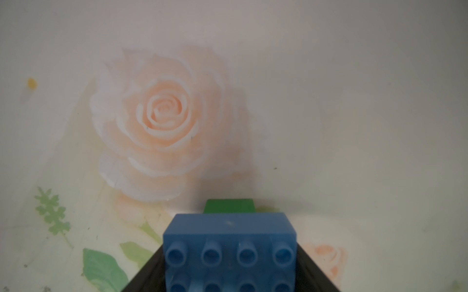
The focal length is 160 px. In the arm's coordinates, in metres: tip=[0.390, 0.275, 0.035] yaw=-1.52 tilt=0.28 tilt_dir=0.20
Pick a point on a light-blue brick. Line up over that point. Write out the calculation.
Light-blue brick: at (229, 242)
Spot straight below the gripper: (230, 245)
Error right in the image: about 0.000 m
Error up in the image: about 0.016 m
Image right, in the arm's axes = (cos(yaw), sin(yaw)) = (cos(-1.52), sin(-1.52)) = (0.051, -0.999)
Image up, in the arm's axes = (-sin(yaw), cos(yaw)) = (0.999, 0.051)
Move = error right * image right + error up * image up = 0.000 * (0.051, -0.999) + 0.016 * (0.999, 0.051) = (0.016, 0.001) m
New position = tip + move = (0.390, 0.275) + (0.016, 0.001) = (0.406, 0.276) m
Length of the move = sqrt(0.016^2 + 0.001^2) = 0.016 m
Lined up before the move (within 0.02 m)? 0.016 < 0.02, so yes
